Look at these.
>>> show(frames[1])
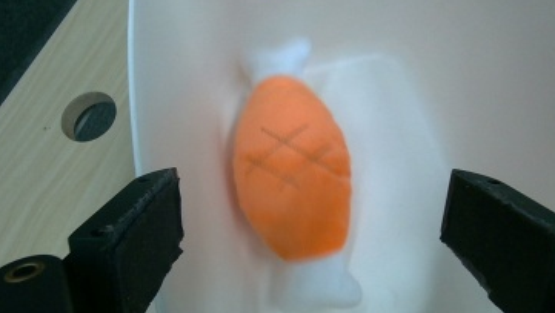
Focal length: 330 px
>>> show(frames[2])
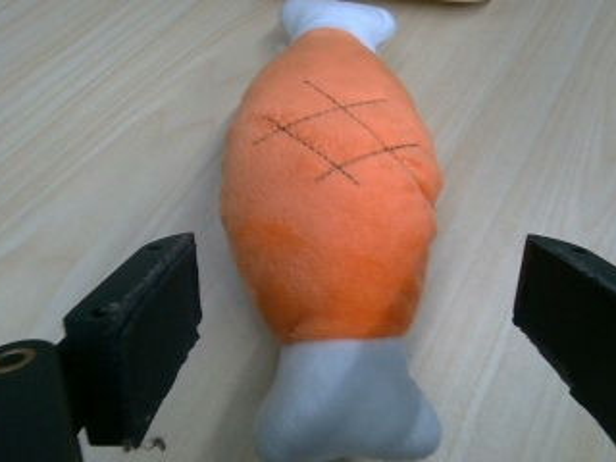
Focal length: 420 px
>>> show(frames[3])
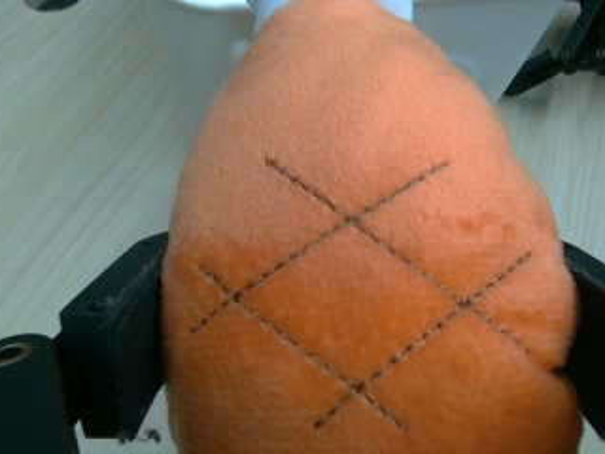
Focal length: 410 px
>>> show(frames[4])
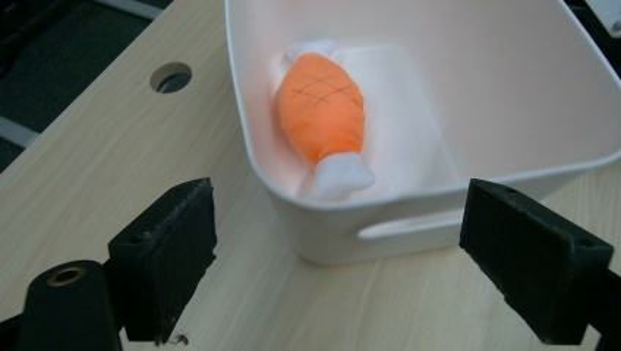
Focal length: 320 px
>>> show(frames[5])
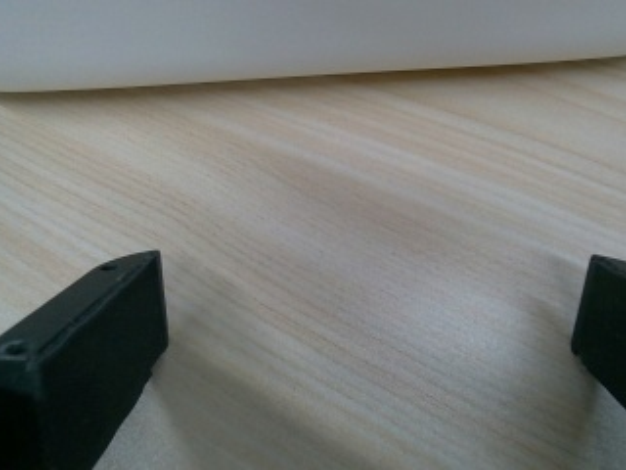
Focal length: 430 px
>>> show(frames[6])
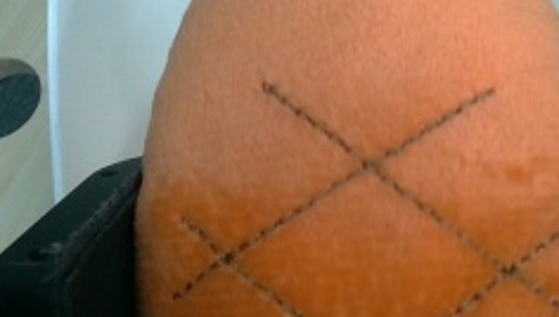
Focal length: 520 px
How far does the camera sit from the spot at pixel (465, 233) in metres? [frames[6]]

The depth is 0.062 metres.

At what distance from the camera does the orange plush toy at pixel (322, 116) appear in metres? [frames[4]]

The depth is 0.262 metres.

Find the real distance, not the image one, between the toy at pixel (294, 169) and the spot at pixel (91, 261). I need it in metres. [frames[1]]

Just about 0.148 metres.

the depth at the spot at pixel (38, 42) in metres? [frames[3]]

The camera is 0.328 metres from the spot at pixel (38, 42).

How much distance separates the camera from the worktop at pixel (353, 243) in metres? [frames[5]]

Roughly 0.116 metres.

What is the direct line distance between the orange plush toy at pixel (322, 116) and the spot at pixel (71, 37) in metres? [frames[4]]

Best guess: 1.623 metres.

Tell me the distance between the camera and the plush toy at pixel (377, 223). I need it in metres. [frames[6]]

The depth is 0.064 metres.

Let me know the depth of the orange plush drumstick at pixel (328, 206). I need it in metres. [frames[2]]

Around 0.124 metres.

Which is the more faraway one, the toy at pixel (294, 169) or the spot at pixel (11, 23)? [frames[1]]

The spot at pixel (11, 23) is more distant.

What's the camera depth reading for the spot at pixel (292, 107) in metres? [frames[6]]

It's 0.066 metres away.

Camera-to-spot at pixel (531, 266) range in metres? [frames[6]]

Around 0.062 metres.

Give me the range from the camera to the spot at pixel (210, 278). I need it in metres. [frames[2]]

0.164 metres.

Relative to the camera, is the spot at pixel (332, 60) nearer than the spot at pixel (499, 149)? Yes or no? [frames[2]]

yes

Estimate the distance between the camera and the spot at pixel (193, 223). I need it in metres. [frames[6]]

Roughly 0.069 metres from the viewpoint.

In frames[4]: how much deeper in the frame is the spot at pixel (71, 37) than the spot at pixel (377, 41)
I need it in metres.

The spot at pixel (71, 37) is 1.007 metres farther back.

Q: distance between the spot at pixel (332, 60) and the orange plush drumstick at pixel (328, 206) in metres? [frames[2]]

Just about 0.064 metres.

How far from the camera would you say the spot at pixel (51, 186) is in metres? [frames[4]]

It's 0.311 metres away.

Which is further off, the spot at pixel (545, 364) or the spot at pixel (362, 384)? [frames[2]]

That would be the spot at pixel (545, 364).

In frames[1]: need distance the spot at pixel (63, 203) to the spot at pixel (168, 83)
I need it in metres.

0.176 metres

